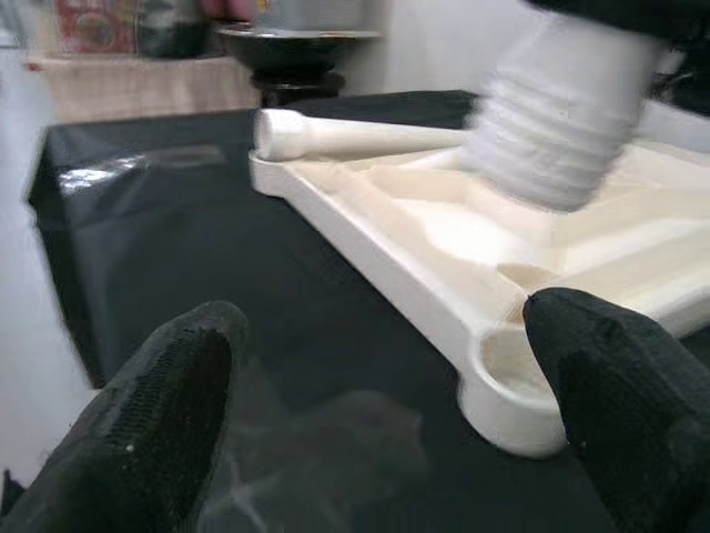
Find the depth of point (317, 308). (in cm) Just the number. 27.9
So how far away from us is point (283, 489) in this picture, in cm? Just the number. 19.0
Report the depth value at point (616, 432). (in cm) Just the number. 6.9
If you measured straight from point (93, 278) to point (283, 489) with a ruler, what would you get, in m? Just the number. 0.207
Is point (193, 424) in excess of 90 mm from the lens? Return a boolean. False
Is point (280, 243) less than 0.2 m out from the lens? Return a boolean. False
